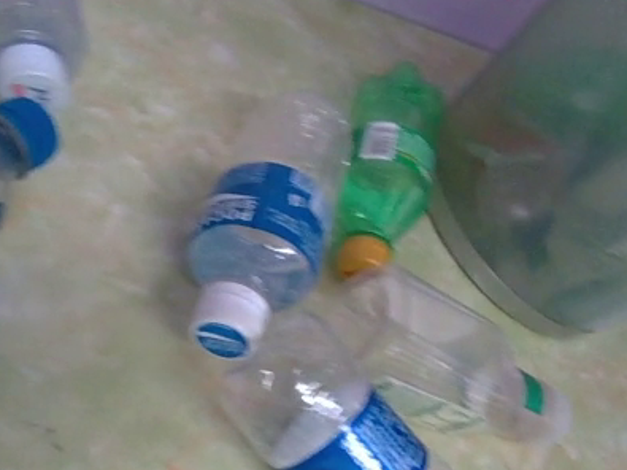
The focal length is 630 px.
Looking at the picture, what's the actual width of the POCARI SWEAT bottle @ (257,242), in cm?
5.9cm
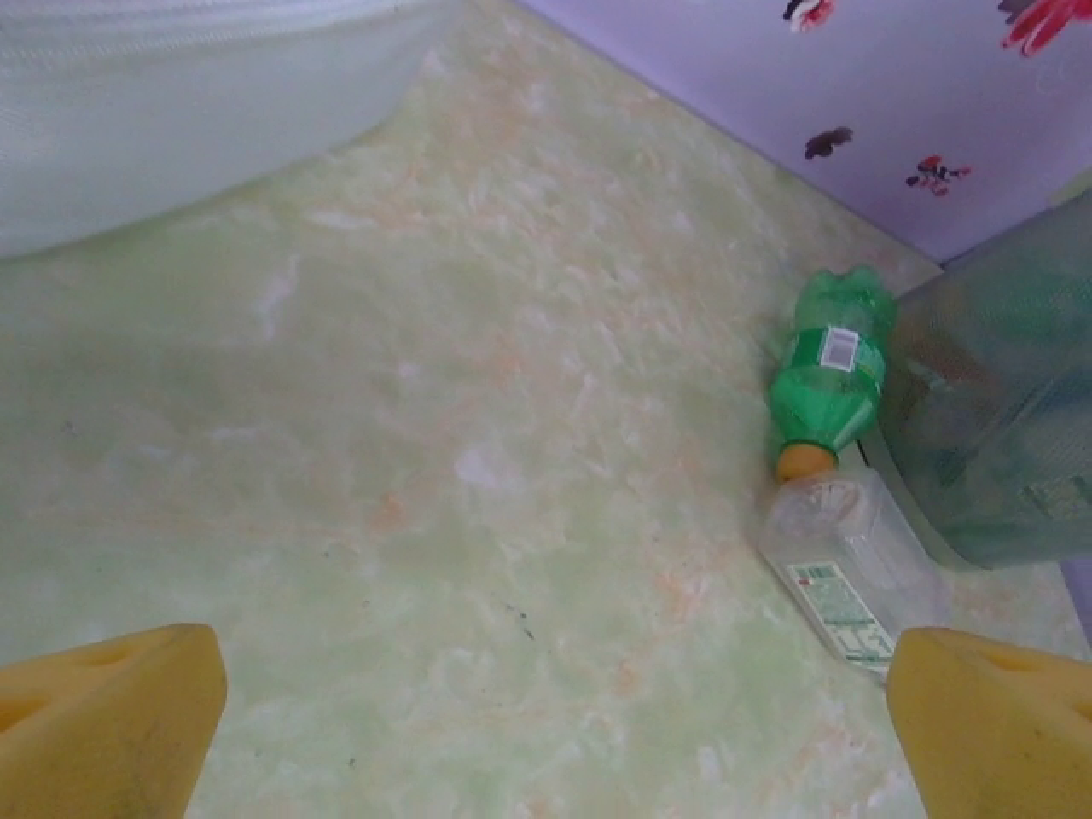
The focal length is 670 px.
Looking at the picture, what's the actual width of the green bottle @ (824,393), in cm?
5.5cm
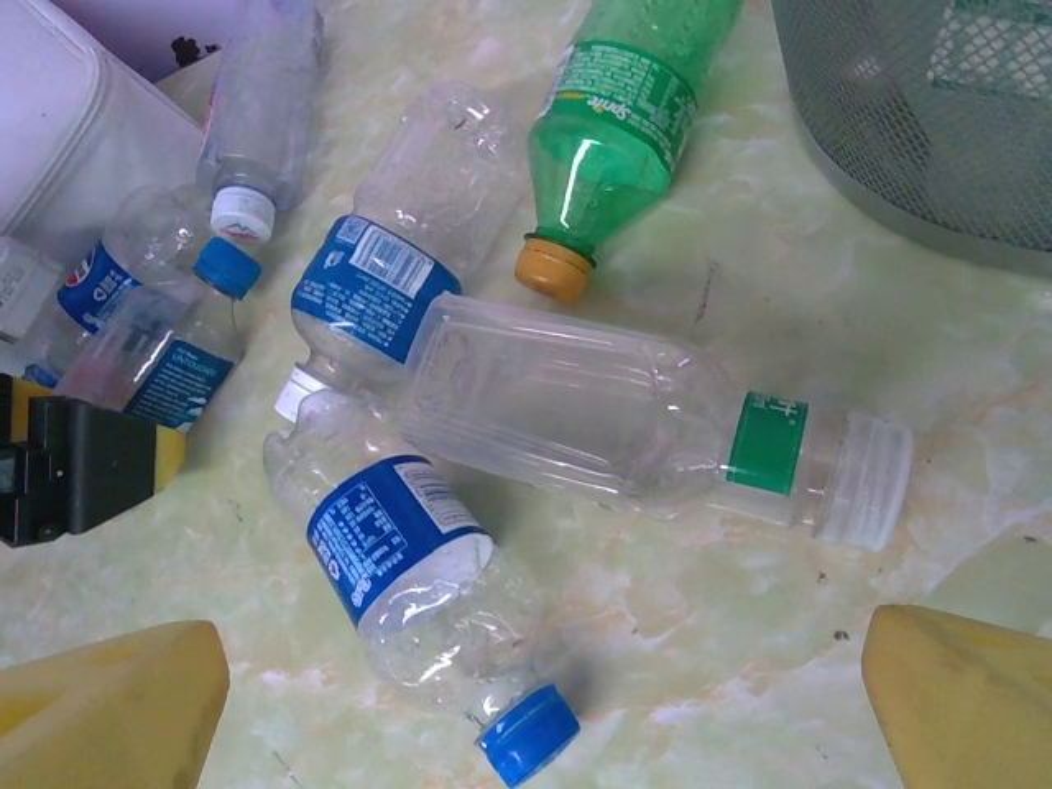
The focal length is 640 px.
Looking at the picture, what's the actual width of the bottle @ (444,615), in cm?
5.3cm
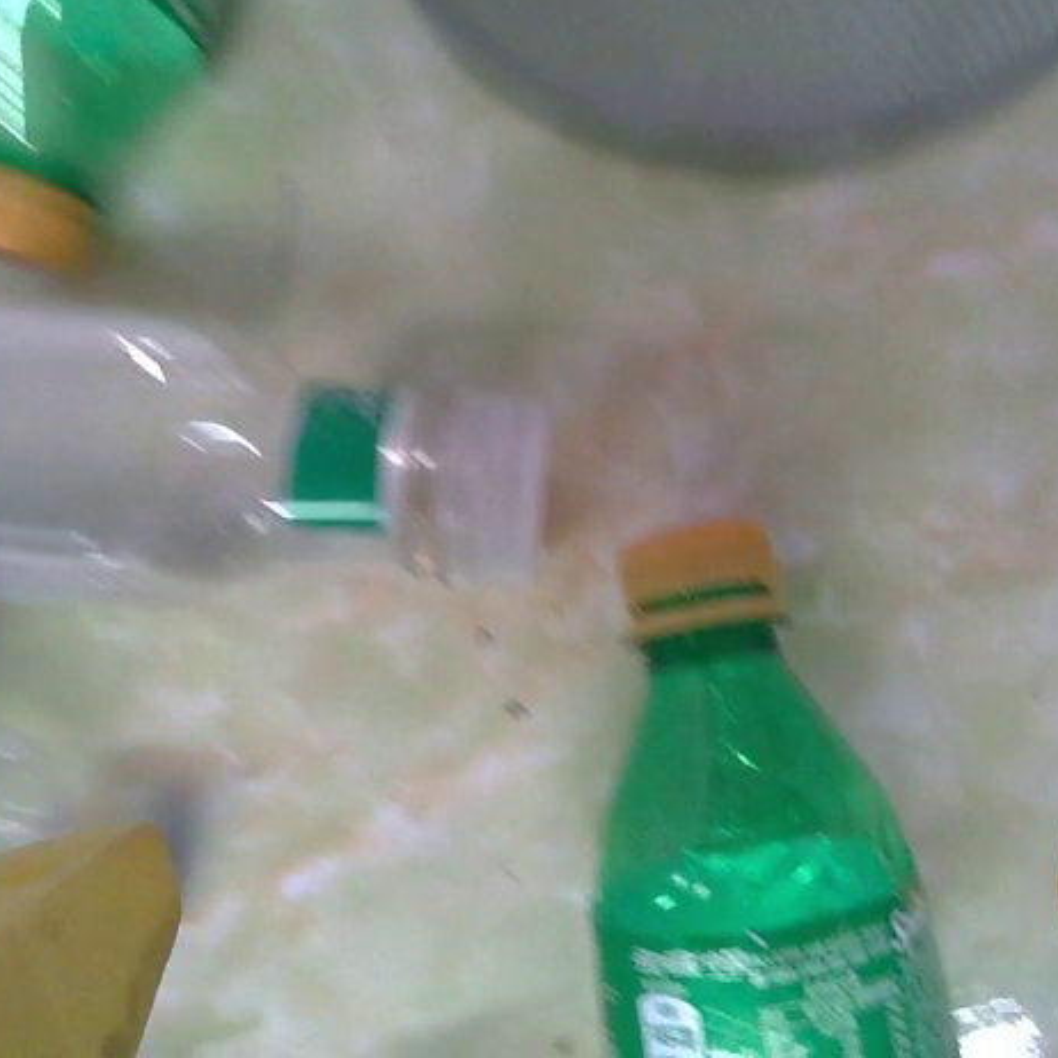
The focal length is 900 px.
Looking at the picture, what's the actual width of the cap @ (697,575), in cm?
3.0cm
